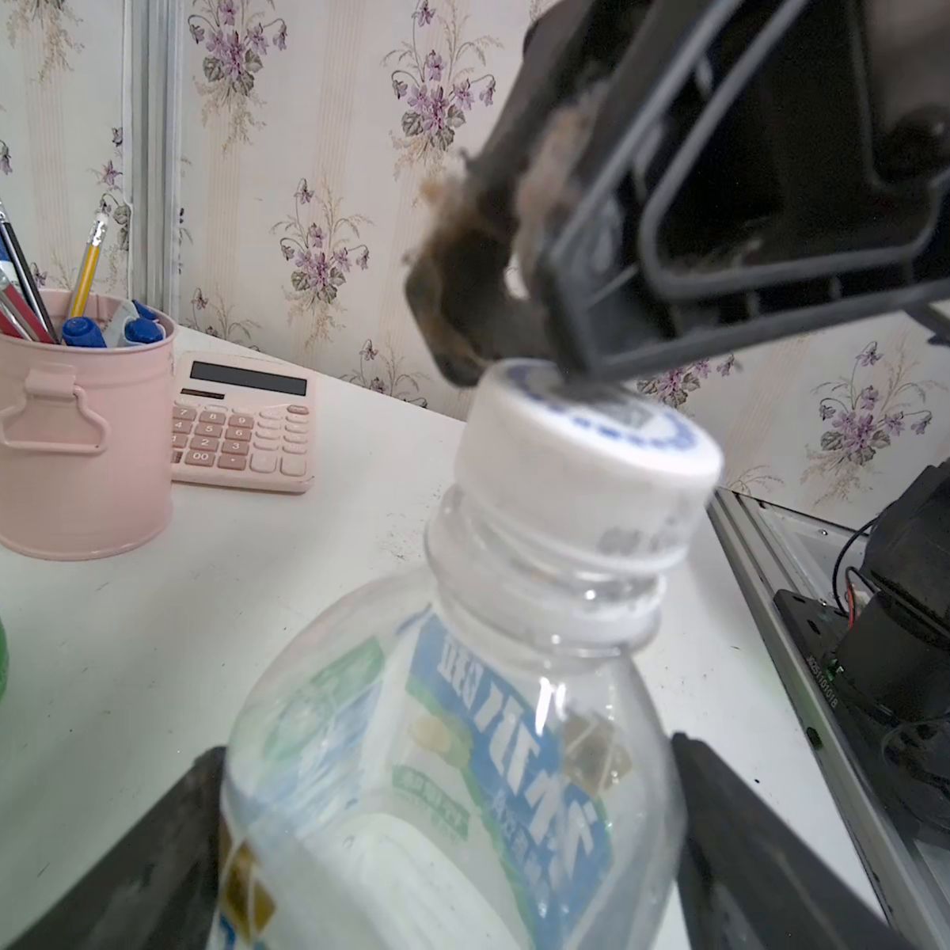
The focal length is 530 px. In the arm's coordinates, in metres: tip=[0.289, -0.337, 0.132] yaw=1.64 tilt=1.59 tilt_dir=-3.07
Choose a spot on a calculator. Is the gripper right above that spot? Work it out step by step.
Calculator: pixel (243, 429)
Going straight down, the gripper lands: below the picture
Offset right in the picture ≈ -0.148 m
Offset up in the picture ≈ 0.334 m
Picture right, in the arm's axes = (cos(yaw), sin(yaw)) = (cos(1.64), sin(1.64)) = (-0.069, 0.998)
Picture up, in the arm's axes = (-sin(yaw), cos(yaw)) = (-0.998, -0.069)
Move = offset right × picture right + offset up × picture up = -0.148 × (-0.069, 0.998) + 0.334 × (-0.998, -0.069) = (-0.323, -0.171) m
Goal = tip + move = (0.289, -0.337) + (-0.323, -0.171) = (-0.034, -0.508) m
Distance to move = √((-0.323)² + (-0.171)²) = 0.365 m
Lined up (within 0.02 m)? 0.365 ≥ 0.02, so no
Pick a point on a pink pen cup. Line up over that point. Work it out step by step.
Pink pen cup: pixel (78, 444)
Going straight down, the gripper lands: below the picture
Offset right in the picture ≈ -0.179 m
Offset up in the picture ≈ 0.181 m
Picture right, in the arm's axes = (cos(yaw), sin(yaw)) = (cos(1.64), sin(1.64)) = (-0.069, 0.998)
Picture up, in the arm's axes = (-sin(yaw), cos(yaw)) = (-0.998, -0.069)
Move = offset right × picture right + offset up × picture up = -0.179 × (-0.069, 0.998) + 0.181 × (-0.998, -0.069) = (-0.168, -0.191) m
Goal = tip + move = (0.289, -0.337) + (-0.168, -0.191) = (0.121, -0.528) m
Distance to move = √((-0.168)² + (-0.191)²) = 0.254 m
Lined up to begin with (within 0.02 m)? 0.254 ≥ 0.02, so no
